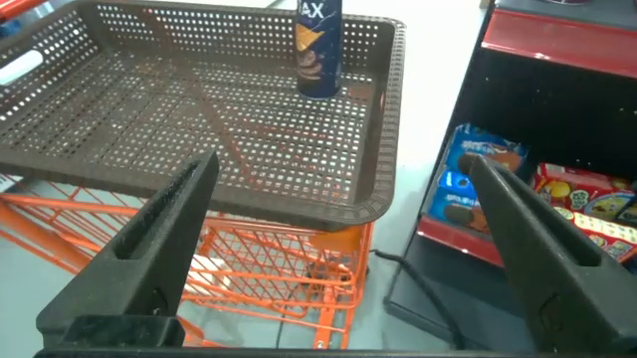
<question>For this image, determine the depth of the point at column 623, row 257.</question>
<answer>53.7 centimetres</answer>
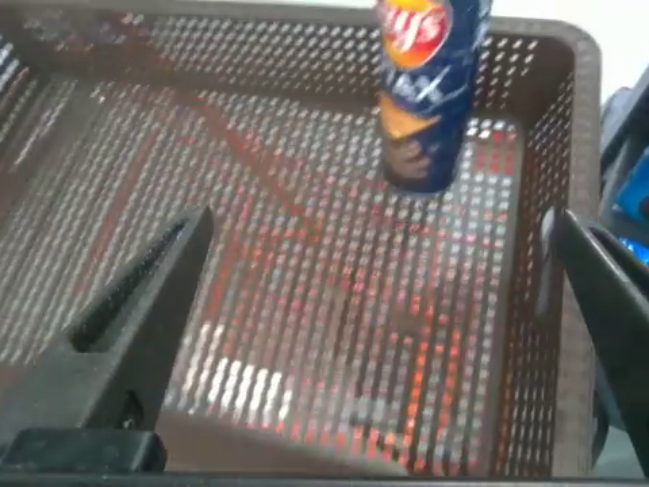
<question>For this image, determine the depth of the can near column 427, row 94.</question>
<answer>25.1 centimetres</answer>
